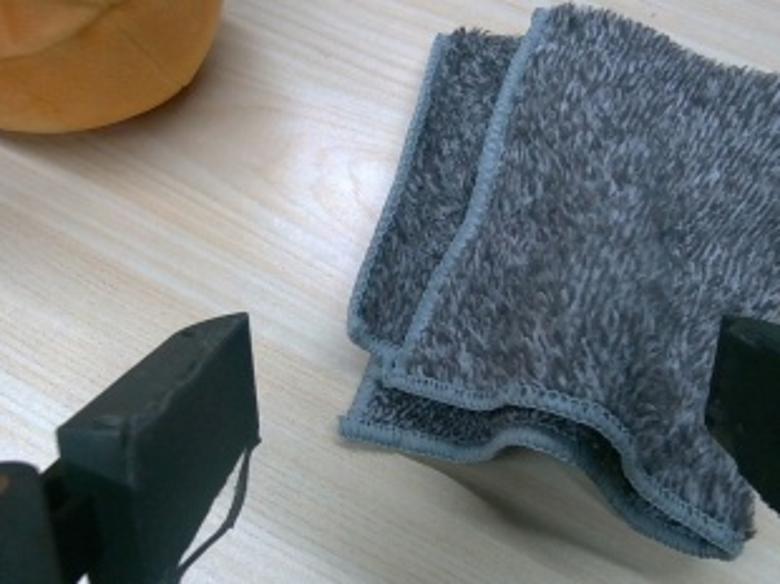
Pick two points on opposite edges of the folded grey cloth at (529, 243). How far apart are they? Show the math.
Actual size ≈ 11.6 cm
Edge pixels: (388, 197), (752, 316)
Apparent size = sqrt((752 - 388)^2 + (316 - 197)^2) = 383 px
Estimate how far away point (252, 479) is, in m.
0.155
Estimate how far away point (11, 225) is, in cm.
18.4
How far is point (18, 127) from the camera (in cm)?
18.3
